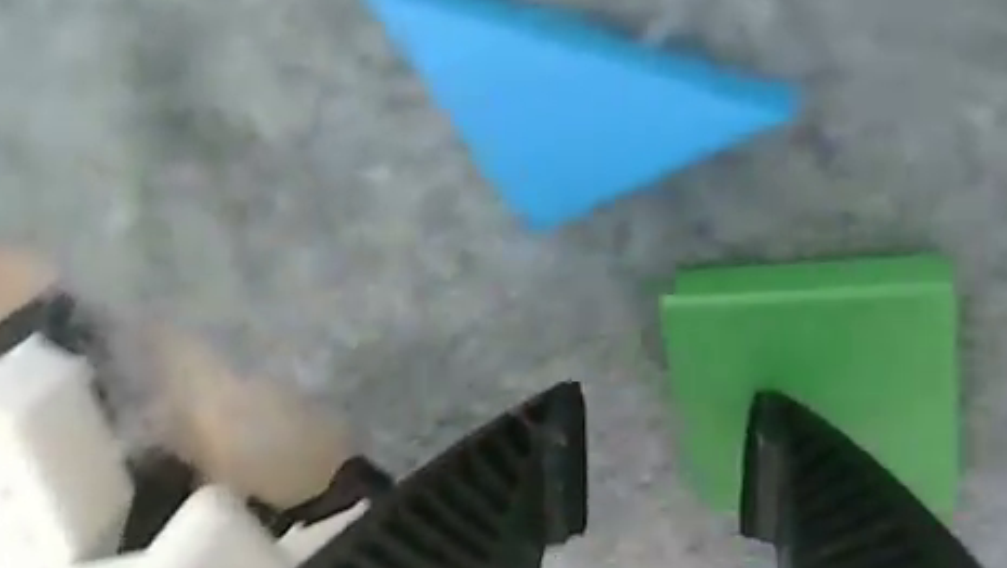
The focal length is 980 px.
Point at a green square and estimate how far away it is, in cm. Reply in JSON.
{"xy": [819, 358], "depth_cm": 11.9}
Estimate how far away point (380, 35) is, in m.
0.114
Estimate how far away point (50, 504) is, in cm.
14.3
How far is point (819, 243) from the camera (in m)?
0.118
